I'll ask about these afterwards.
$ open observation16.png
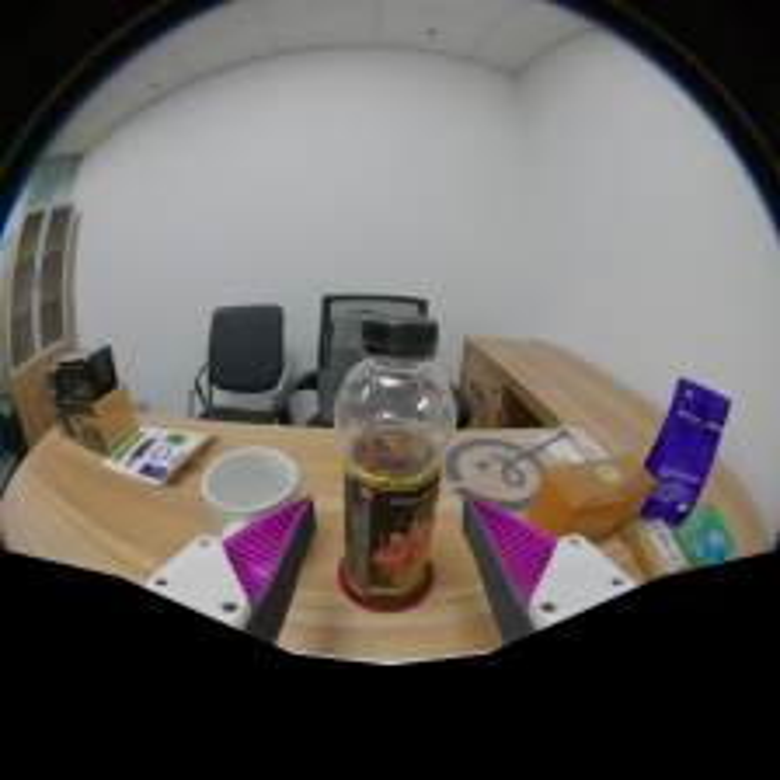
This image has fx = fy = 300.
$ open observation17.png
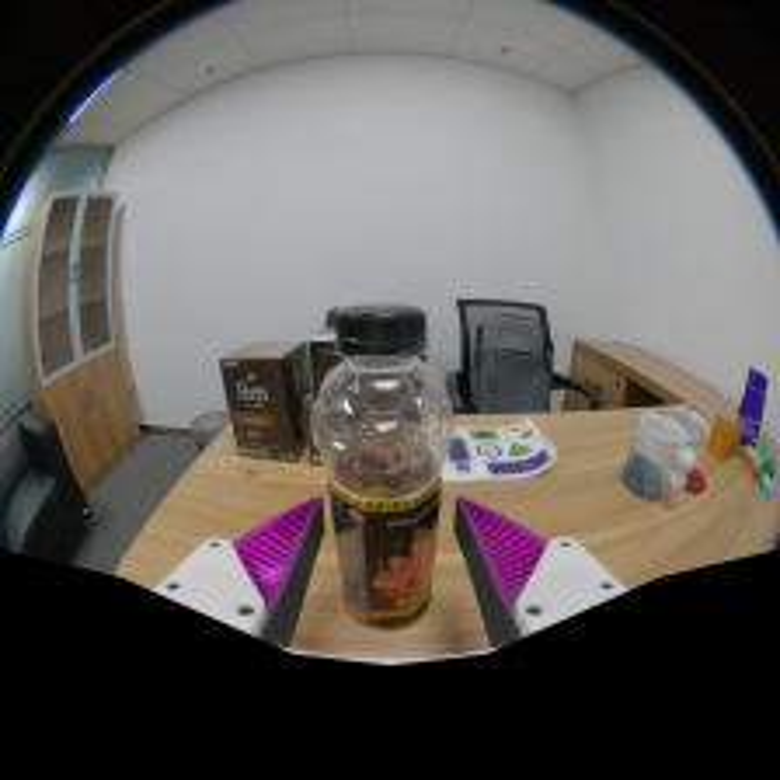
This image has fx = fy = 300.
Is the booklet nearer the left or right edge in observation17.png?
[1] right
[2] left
[1]
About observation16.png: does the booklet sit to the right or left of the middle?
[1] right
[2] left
[2]
